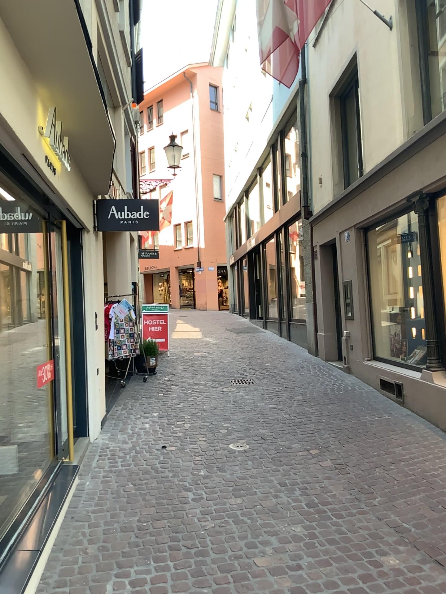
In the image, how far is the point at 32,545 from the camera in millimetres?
2779

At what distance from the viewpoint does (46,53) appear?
264 cm

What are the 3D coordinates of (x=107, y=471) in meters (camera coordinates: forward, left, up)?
(4.37, 1.03, -1.55)

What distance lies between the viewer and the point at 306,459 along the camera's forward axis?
4.62 m

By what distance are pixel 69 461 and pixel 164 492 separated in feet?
3.28

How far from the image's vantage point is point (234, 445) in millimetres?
4996

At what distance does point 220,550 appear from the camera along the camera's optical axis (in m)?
3.10

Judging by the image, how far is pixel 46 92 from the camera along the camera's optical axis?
121 inches

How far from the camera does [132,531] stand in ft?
10.9

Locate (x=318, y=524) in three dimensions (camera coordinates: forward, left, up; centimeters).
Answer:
(344, -65, -159)

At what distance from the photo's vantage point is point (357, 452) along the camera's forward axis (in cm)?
478

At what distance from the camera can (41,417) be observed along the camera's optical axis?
4.32 m

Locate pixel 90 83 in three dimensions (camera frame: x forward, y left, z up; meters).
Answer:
(3.05, 0.82, 1.30)

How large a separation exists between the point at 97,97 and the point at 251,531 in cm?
308

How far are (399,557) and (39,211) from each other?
142 inches

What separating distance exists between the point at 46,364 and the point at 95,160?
185 cm
